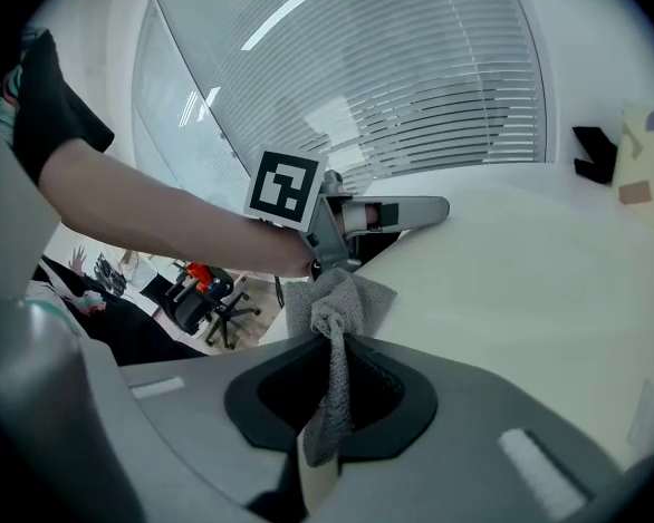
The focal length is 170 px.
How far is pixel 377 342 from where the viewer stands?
0.091 meters

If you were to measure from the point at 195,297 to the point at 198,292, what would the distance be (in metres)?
0.041

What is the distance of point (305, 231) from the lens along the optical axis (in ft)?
0.449

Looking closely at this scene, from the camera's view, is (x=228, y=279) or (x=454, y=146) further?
(x=228, y=279)

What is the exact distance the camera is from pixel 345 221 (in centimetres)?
14.3

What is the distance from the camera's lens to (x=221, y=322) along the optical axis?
1.482m

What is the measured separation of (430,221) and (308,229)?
4.55 inches

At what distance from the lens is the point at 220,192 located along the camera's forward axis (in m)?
0.948

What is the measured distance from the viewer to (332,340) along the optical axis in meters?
0.099

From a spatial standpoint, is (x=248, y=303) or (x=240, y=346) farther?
(x=248, y=303)

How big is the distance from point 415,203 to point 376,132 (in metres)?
0.427

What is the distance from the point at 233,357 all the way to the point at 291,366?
2.7cm

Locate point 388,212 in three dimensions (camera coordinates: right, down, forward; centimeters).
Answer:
(5.4, -4.3, 13.7)

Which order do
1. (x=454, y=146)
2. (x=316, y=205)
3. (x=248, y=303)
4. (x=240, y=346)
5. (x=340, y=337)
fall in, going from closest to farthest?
(x=340, y=337), (x=316, y=205), (x=454, y=146), (x=240, y=346), (x=248, y=303)

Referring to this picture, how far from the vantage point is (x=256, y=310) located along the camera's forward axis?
60.68 inches

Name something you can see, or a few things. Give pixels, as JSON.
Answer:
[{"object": "cloth", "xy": [339, 302]}, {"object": "board", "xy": [506, 273]}]

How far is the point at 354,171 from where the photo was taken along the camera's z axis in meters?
0.531

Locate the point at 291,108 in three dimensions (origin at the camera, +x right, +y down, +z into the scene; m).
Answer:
(-0.124, -0.506, 0.434)
